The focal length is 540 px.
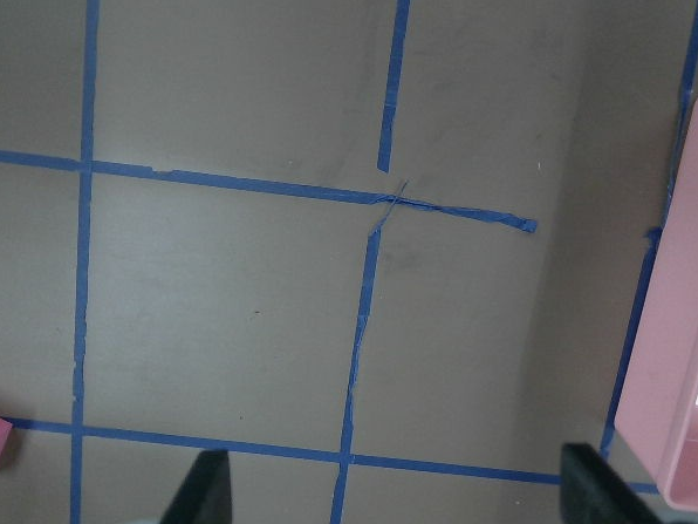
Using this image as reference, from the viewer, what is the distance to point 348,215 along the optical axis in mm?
464

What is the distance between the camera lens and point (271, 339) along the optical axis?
1.590 feet

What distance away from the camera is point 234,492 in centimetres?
51.2

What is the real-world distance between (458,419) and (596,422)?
127 millimetres

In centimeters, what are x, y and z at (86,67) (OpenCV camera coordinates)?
(-21.4, -15.8, 44.3)

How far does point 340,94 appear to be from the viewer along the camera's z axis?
0.446m

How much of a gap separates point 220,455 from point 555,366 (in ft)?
1.350

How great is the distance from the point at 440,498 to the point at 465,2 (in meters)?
0.436

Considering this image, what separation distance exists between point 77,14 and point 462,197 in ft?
1.132

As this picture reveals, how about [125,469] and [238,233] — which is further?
[125,469]

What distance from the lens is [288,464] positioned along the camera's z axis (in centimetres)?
50.6

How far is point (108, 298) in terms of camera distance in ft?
1.573

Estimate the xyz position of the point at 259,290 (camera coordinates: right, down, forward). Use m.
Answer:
(-0.078, 0.025, 0.477)

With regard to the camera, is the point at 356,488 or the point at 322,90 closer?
the point at 322,90

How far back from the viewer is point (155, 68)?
1.453ft

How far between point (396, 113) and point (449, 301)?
16.7 centimetres

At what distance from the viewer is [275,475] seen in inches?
20.00

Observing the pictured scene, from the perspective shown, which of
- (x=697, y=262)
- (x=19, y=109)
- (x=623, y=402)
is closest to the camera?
(x=697, y=262)

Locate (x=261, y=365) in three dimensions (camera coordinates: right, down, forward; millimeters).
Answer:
(-78, 92, 489)

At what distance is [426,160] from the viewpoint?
455 mm

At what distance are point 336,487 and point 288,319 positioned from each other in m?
0.168

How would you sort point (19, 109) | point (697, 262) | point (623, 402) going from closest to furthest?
point (697, 262) < point (19, 109) < point (623, 402)
